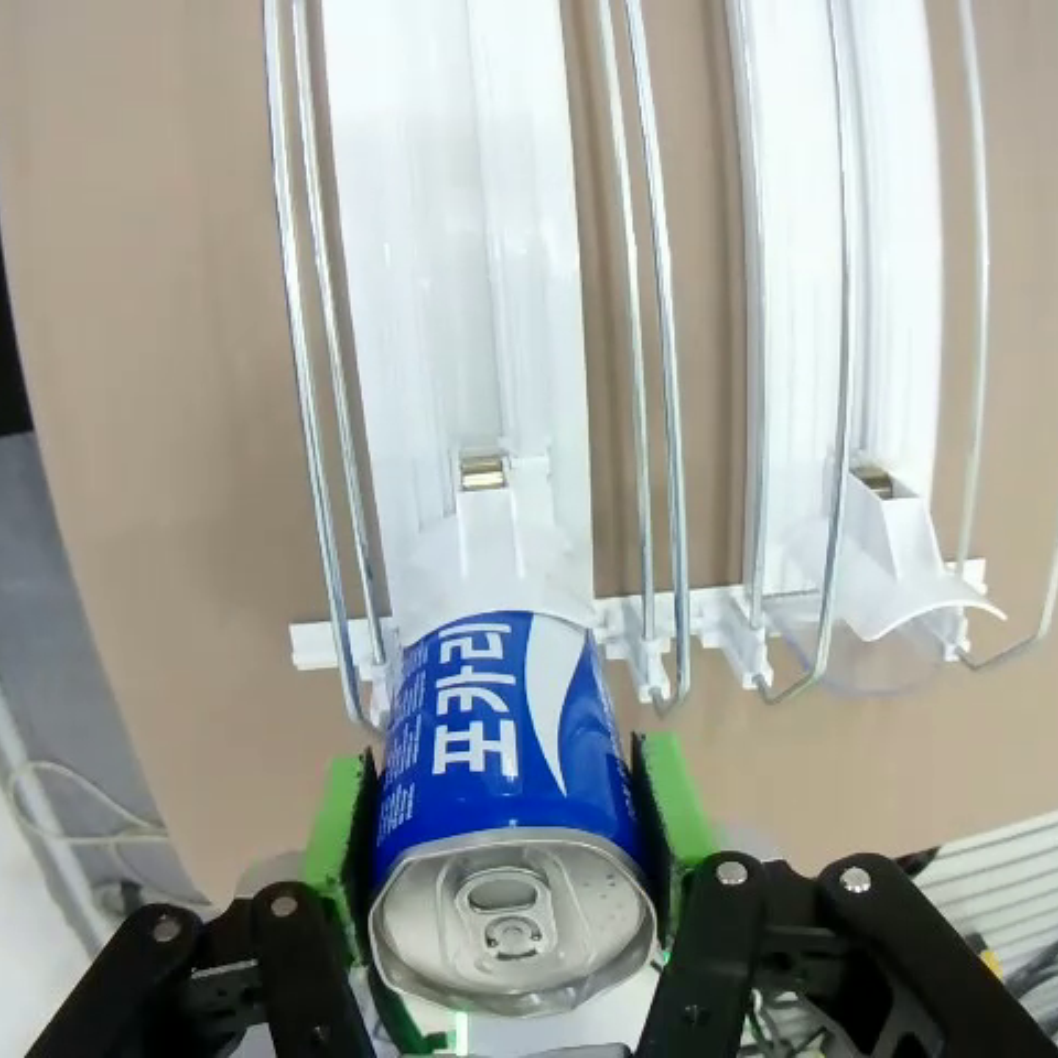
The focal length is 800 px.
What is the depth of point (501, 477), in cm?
20.9
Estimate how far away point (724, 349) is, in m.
0.225
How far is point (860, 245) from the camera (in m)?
0.210
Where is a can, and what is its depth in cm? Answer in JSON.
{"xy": [510, 909], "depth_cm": 11.3}
